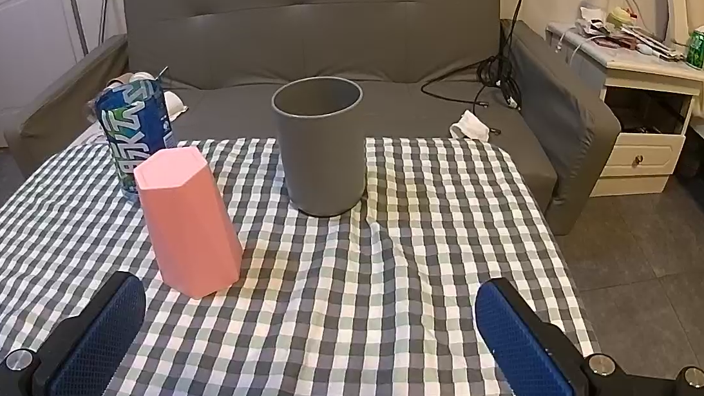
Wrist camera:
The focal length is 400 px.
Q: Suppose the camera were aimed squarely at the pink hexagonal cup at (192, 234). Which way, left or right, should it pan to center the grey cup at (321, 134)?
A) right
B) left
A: A
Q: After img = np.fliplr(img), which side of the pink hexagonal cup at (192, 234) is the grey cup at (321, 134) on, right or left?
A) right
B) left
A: B
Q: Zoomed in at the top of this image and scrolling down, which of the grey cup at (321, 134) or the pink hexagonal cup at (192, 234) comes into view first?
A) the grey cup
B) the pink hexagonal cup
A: A
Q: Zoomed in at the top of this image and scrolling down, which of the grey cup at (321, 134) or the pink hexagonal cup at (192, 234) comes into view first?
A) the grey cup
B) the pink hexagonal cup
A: A
